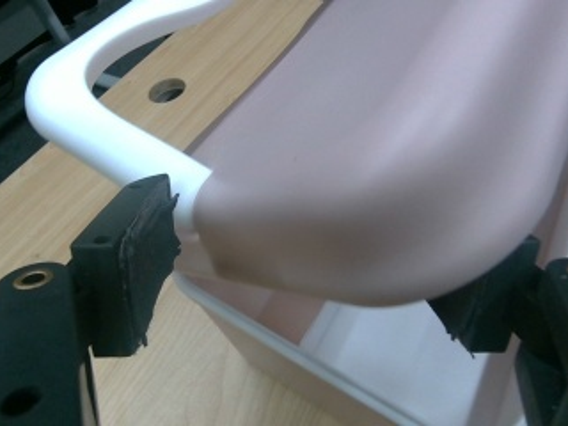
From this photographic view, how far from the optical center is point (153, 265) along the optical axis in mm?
86

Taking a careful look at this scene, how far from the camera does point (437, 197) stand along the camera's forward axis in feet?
0.204

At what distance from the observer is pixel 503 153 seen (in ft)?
0.215

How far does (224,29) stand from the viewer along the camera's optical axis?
555mm

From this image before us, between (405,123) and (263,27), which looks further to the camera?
(263,27)

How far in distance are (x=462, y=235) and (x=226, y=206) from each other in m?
0.047

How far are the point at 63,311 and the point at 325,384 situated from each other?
11.6 centimetres

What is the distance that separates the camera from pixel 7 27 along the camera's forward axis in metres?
1.473

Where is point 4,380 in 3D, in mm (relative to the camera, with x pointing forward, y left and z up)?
(47, 36, -22)

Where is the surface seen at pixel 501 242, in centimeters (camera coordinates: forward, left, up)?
(6.7, -3.6, -0.5)

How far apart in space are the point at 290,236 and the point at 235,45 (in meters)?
0.515

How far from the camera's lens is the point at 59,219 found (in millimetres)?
383

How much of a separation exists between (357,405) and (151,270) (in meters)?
0.109

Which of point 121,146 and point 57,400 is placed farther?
point 121,146

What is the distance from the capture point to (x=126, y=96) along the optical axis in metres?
0.493

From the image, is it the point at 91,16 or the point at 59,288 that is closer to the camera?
the point at 59,288

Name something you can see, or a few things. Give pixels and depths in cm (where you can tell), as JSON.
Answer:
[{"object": "lid", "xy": [398, 151], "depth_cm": 6.1}, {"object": "handle", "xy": [80, 107]}]

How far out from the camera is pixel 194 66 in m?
0.512
